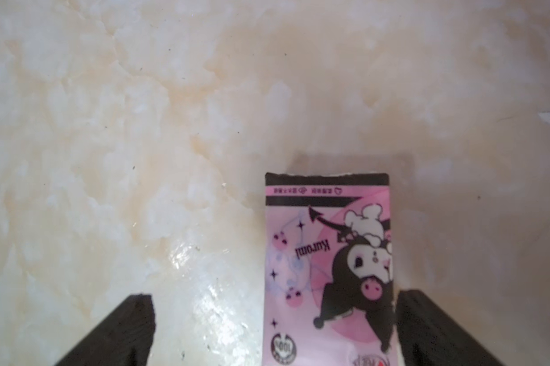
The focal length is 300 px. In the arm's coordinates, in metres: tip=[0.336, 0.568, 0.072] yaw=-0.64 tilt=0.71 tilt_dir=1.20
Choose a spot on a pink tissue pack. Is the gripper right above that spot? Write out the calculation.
Pink tissue pack: at (327, 276)
Spot straight below the gripper: (285, 297)
Gap right in the image: about 0.016 m
Gap up in the image: about 0.008 m
Image right, in the arm's axes = (cos(yaw), sin(yaw)) = (cos(-0.64), sin(-0.64)) = (0.802, -0.597)
Image up, in the arm's axes = (-sin(yaw), cos(yaw)) = (0.597, 0.802)
Move = gap right * image right + gap up * image up = 0.016 * (0.802, -0.597) + 0.008 * (0.597, 0.802) = (0.018, -0.003) m
Target = tip + move = (0.336, 0.568) + (0.018, -0.003) = (0.354, 0.565) m
Distance to move = sqrt(0.018^2 + (-0.003)^2) = 0.018 m
Lined up (within 0.02 m)? 0.018 < 0.02, so yes
